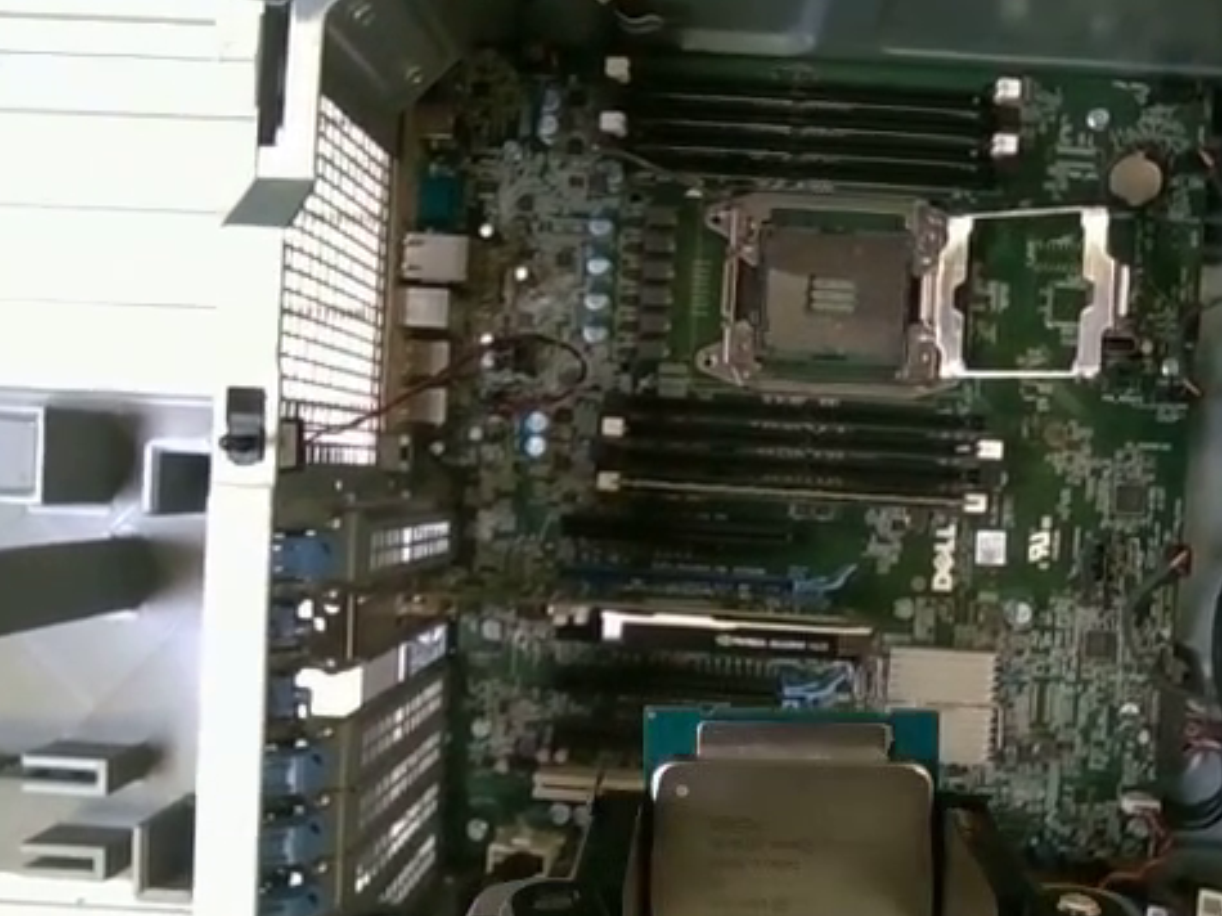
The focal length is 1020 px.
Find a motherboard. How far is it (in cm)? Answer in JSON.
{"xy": [798, 353], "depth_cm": 39.7}
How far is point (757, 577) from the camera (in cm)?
40.2
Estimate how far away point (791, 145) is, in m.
0.40
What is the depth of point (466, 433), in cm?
40.0
